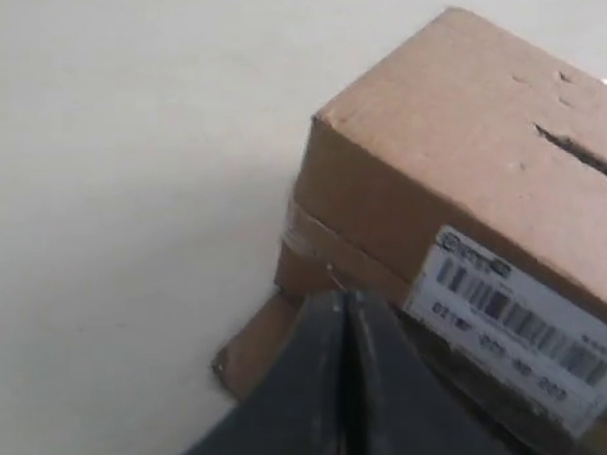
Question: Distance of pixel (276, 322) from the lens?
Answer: Approx. 301 millimeters.

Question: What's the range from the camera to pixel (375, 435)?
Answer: Approx. 75 millimeters.

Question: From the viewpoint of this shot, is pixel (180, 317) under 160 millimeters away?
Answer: No.

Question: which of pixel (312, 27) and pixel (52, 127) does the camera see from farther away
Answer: Pixel (312, 27).

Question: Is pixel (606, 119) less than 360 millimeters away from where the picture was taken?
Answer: Yes.

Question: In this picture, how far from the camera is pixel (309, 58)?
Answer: Approx. 442 millimeters.

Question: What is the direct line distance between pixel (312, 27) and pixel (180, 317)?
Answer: Approx. 261 millimeters.

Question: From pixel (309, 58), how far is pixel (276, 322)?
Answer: Approx. 213 millimeters.

